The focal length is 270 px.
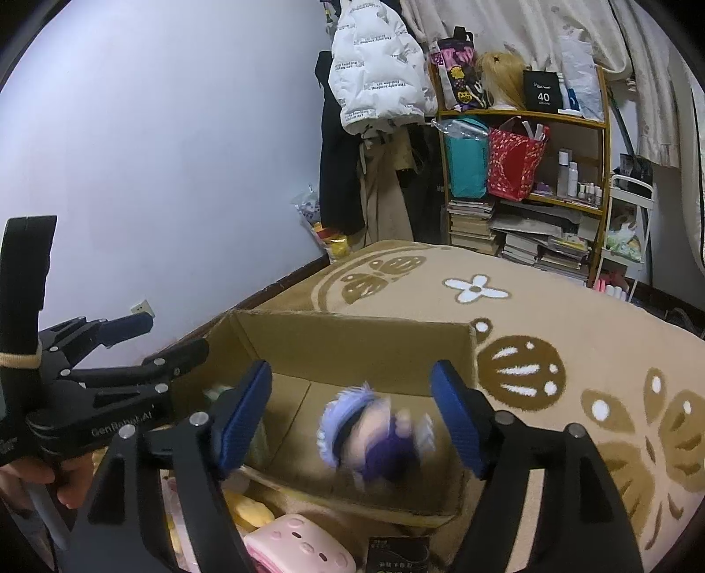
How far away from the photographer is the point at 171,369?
12.8 cm

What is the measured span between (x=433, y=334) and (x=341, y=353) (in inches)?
3.75

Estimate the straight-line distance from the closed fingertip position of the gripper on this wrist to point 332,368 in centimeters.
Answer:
16.1

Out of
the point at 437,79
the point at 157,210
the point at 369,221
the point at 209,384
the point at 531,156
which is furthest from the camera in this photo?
the point at 369,221

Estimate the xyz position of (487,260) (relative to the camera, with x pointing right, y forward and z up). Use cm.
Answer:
(27.4, 49.5, 6.5)

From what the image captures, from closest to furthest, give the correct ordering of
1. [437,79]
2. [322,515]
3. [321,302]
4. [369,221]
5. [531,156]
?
[322,515], [321,302], [531,156], [437,79], [369,221]

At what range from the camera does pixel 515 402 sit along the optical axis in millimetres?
236

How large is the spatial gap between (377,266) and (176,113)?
1.03m

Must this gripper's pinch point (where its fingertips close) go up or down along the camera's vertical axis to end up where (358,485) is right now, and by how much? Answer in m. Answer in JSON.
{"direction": "down", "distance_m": 0.140}

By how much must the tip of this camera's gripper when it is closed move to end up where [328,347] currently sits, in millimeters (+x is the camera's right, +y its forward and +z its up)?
(-23, 133, -17)

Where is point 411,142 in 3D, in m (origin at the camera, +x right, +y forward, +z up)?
(0.265, 1.055, 0.668)

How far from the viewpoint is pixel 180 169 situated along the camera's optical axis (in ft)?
2.80

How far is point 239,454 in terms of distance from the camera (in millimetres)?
71

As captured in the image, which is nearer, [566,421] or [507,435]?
[507,435]

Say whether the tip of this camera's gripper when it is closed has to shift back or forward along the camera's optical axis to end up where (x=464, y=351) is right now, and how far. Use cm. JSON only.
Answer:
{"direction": "forward", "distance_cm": 7.3}

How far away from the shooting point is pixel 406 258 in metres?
0.57

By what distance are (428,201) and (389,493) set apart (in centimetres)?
118.2

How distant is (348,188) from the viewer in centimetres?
107.8

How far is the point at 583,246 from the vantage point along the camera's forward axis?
0.77 m

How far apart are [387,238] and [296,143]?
63.7cm

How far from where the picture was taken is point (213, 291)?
1.12 metres

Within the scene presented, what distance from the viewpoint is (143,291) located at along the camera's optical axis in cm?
89.1

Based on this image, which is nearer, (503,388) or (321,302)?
(503,388)

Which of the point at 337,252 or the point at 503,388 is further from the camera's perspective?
the point at 337,252

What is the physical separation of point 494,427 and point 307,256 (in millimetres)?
1389

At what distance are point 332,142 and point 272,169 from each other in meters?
0.31

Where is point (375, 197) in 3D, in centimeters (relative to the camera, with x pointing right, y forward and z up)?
(10.5, 113.7, 41.8)
